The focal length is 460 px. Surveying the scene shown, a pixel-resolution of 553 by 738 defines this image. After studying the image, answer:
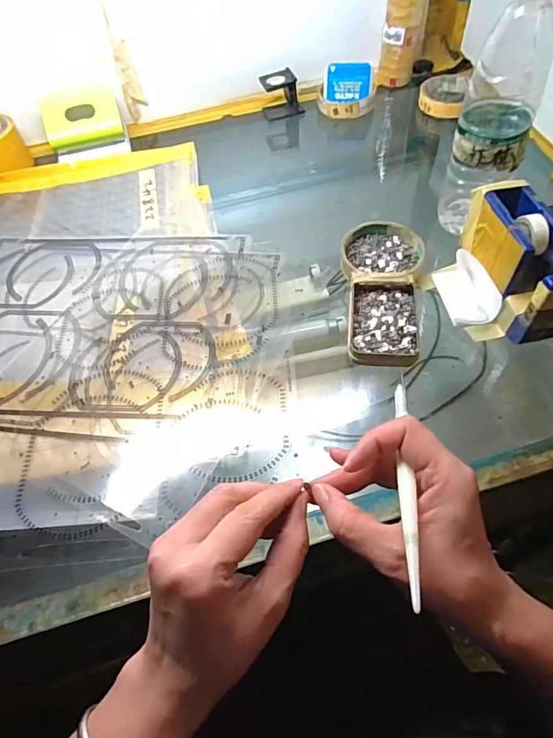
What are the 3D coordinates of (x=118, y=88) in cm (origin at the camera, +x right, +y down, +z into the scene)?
(-22.2, -39.5, 64.1)

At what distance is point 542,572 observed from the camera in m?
1.035

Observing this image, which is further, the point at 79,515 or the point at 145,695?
the point at 79,515

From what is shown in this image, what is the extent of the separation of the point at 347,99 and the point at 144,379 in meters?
0.510

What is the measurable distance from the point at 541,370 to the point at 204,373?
446 millimetres

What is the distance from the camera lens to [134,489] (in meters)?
0.351

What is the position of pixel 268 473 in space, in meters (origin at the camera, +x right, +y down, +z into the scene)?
(-0.006, 0.076, 0.341)

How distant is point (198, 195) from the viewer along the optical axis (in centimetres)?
55.7

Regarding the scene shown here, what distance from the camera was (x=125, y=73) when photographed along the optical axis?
0.631 meters

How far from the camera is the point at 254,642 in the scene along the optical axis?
9.18 inches

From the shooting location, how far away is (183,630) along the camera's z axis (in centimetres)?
22.0

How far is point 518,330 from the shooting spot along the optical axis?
39.9 cm

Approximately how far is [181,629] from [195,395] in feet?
0.650

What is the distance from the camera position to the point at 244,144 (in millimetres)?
803

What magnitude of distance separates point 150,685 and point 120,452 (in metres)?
0.170

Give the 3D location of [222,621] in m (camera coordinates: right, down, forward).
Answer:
(-0.026, 0.121, 0.225)

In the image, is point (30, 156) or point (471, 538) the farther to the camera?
point (30, 156)

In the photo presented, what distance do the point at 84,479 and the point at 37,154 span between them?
1.784 ft

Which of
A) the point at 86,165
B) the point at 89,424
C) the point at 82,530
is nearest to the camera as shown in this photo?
the point at 82,530

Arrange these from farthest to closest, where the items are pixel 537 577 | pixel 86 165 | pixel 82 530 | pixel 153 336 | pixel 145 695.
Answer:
1. pixel 537 577
2. pixel 86 165
3. pixel 153 336
4. pixel 82 530
5. pixel 145 695

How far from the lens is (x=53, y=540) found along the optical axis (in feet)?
1.123

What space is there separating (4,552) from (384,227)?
45.3cm

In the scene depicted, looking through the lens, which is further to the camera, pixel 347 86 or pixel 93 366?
pixel 347 86
